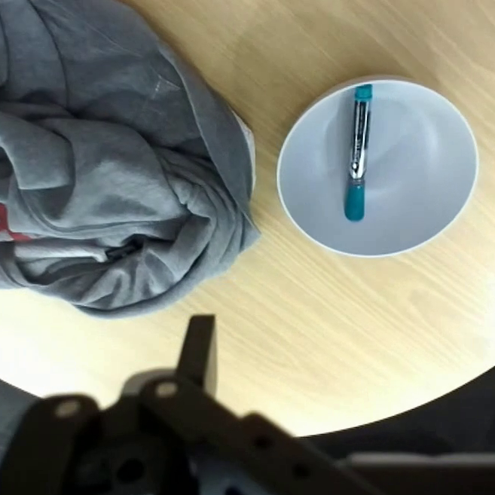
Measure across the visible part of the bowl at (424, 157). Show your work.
True span ≈ 16.6 cm
Opposite edges: (312, 103), (441, 232)
Span in pixels = √((441 - 312)² + (232 - 103)²) = 182 px
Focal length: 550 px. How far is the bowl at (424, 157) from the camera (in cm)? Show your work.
Distance from the camera = focal length · true span / span in pixels = 550 · 16.6 / 182 = 50.2 cm
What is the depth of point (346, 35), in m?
0.470
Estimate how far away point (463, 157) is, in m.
0.485
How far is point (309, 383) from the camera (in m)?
0.737
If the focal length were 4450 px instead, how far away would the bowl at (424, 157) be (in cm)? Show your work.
Distance from the camera = focal length · true span / span in pixels = 4450 · 16.6 / 182 = 405.9 cm
